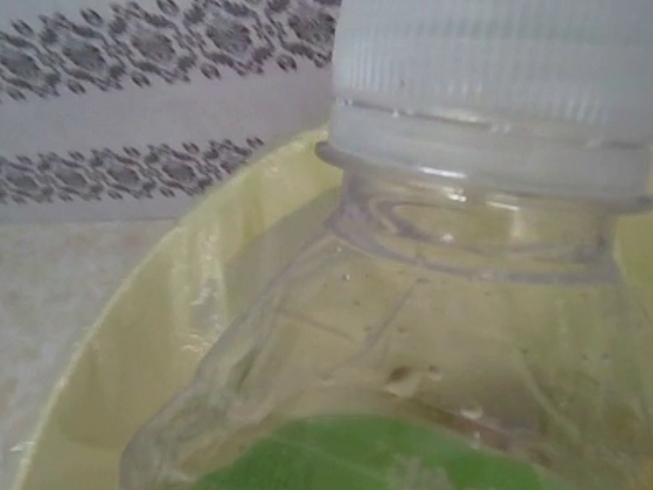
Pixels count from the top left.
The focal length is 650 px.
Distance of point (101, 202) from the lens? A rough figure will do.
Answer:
26 inches.
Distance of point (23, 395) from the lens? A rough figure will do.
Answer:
24 inches.
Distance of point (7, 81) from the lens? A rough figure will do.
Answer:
21 inches.
